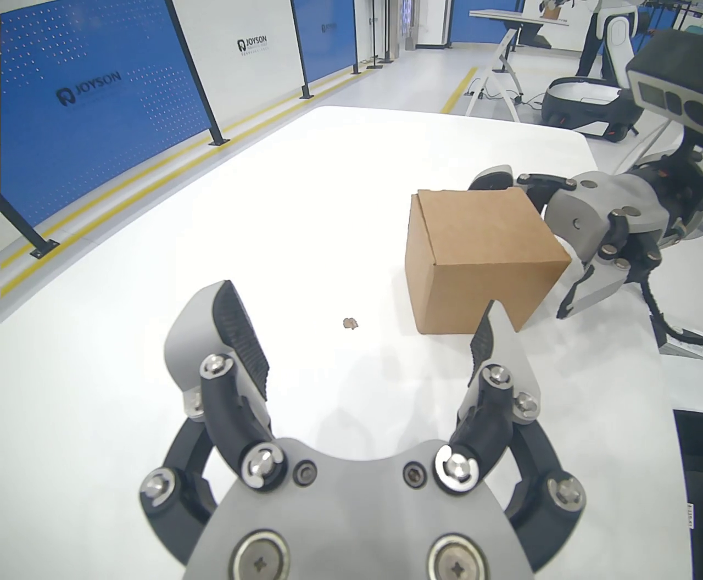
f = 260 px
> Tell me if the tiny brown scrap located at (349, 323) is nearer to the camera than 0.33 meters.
Yes.
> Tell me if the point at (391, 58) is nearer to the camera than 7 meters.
Yes.
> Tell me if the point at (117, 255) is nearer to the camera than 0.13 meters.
No.
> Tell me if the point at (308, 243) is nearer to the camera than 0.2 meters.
No.
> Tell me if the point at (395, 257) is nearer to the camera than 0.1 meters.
No.
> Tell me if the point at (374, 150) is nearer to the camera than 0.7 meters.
Yes.
